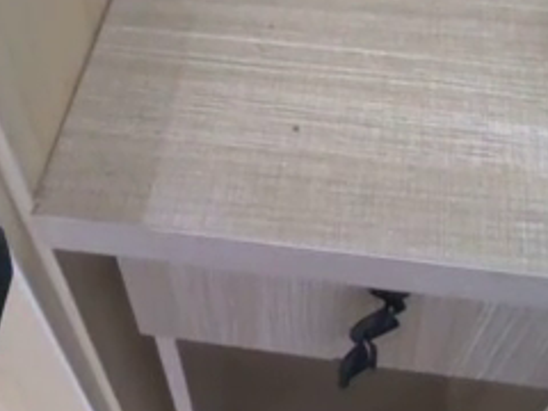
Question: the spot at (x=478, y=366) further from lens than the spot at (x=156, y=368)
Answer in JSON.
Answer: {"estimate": false}

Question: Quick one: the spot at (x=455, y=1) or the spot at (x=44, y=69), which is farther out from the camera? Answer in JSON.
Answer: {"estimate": "spot at (x=455, y=1)"}

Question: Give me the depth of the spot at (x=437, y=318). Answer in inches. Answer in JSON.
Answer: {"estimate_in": 15}

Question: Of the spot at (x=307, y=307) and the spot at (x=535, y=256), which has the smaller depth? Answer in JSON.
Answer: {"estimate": "spot at (x=535, y=256)"}

